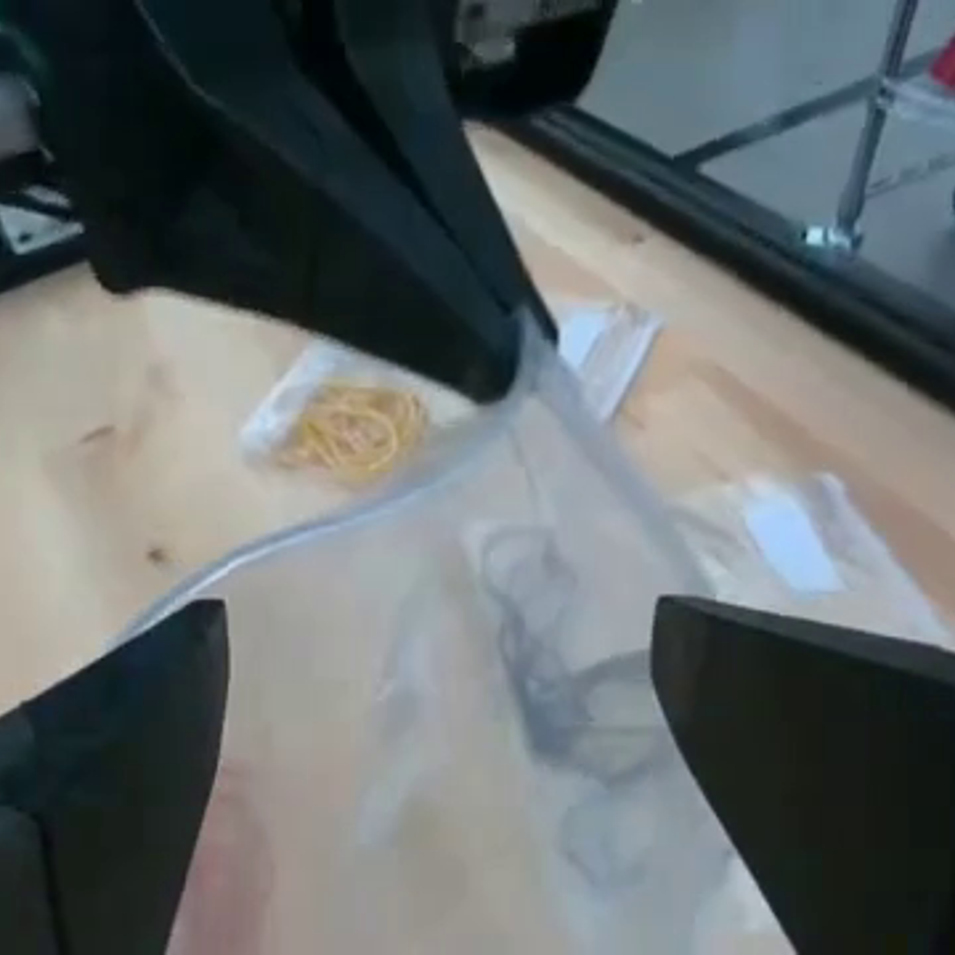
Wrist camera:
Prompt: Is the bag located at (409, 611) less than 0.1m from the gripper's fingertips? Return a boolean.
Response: false

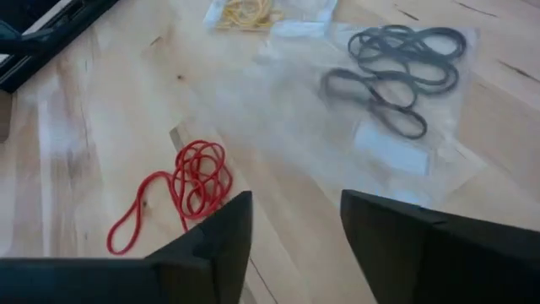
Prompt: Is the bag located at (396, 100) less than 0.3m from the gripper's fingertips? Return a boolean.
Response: true

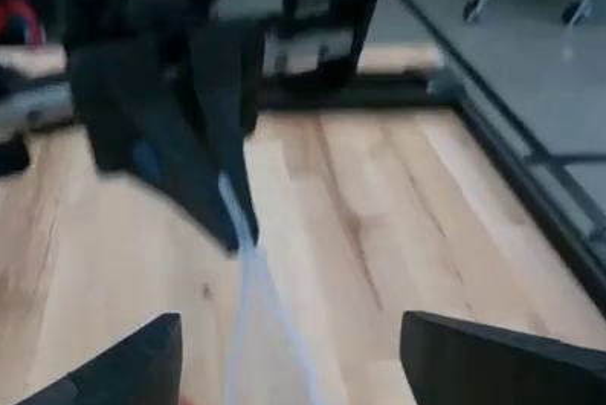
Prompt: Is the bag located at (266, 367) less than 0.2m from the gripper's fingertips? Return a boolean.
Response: false

